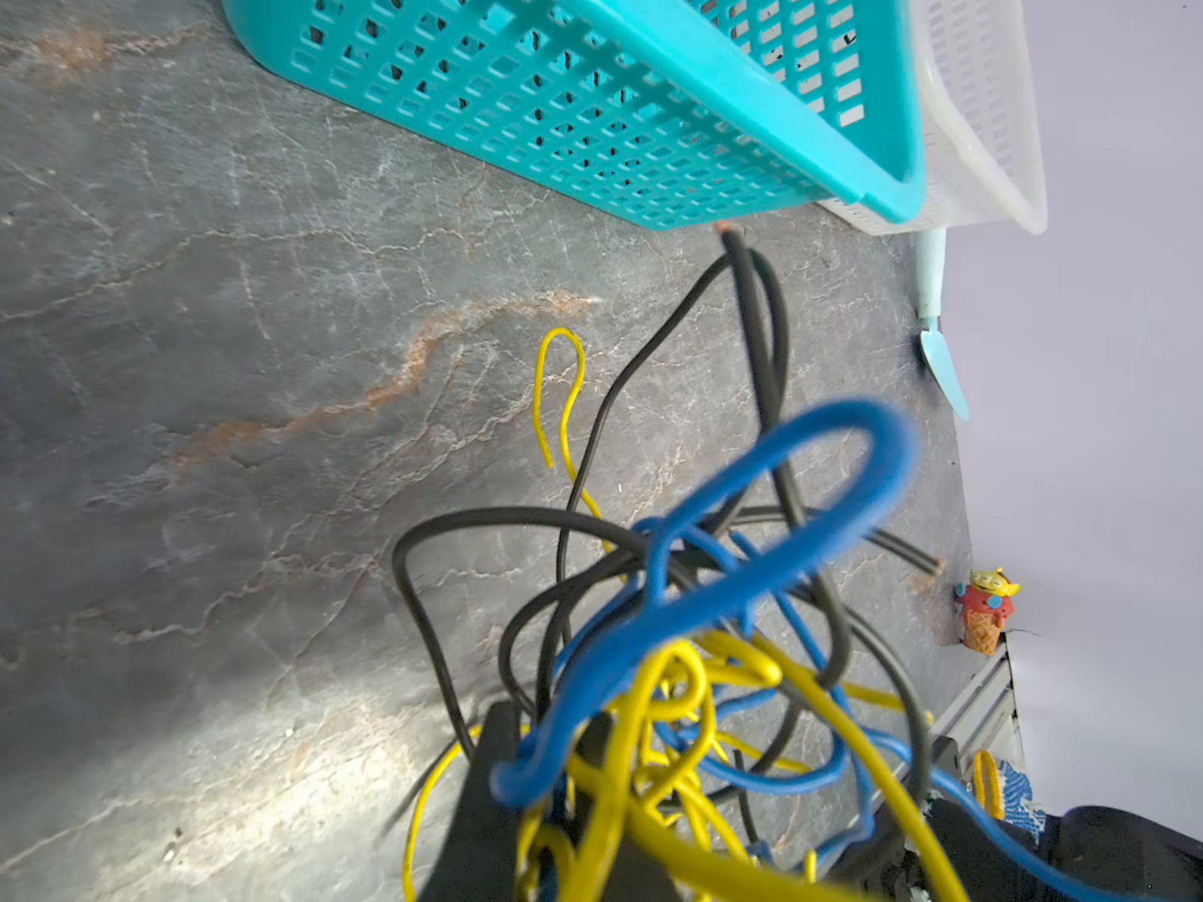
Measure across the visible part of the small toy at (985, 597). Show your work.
Actual size ≈ 7.3 cm
Edges: (963, 642), (1001, 567)
Size in the image = √((1001 - 963)² + (642 - 567)²) = 84 px
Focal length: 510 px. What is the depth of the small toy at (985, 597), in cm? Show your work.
Distance = focal length × actual size / size in the image = 510 × 7.3 / 84 = 44.3 cm
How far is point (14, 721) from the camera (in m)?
0.11
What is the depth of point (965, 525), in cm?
52.6
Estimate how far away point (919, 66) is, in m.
0.22
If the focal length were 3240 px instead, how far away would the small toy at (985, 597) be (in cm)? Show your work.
Distance = focal length × actual size / size in the image = 3240 × 7.3 / 84 = 281.6 cm
